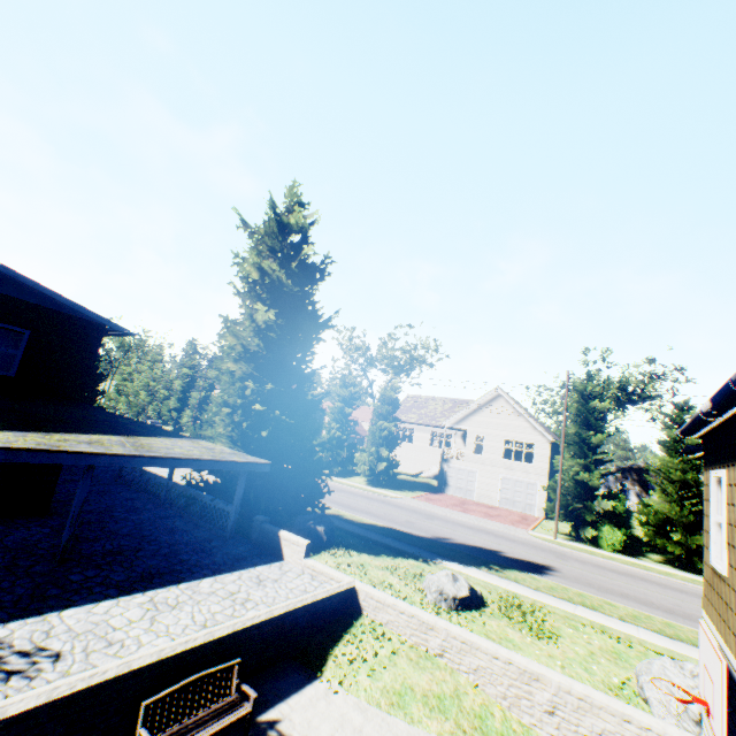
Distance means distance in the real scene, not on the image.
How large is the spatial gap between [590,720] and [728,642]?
380 cm

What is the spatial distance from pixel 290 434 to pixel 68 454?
25.9ft

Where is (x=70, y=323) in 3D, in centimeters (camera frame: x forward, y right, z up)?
(1327, -1072, 160)

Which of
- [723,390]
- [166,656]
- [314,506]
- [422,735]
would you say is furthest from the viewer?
[314,506]

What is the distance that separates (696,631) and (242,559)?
51.3ft

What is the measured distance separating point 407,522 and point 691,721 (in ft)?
50.2

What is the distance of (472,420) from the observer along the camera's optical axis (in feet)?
124

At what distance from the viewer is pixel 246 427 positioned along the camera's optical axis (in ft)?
52.3

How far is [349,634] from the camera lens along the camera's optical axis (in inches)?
384

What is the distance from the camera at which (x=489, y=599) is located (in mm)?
12500

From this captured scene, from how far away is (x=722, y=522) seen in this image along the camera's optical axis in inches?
228

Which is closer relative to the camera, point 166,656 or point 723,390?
point 723,390

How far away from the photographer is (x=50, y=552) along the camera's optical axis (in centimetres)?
1010

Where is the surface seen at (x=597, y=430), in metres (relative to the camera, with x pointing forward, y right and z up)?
(27.14, 16.92, -4.62)

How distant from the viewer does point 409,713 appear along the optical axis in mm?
7789

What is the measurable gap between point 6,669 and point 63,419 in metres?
7.20

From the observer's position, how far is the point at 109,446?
10320mm

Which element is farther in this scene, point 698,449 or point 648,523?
point 648,523

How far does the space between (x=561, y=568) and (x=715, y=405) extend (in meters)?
17.1

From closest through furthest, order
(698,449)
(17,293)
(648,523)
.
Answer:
(698,449) → (17,293) → (648,523)

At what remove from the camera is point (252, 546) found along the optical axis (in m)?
13.4

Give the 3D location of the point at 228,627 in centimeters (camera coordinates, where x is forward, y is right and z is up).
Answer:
(752, -286, -530)
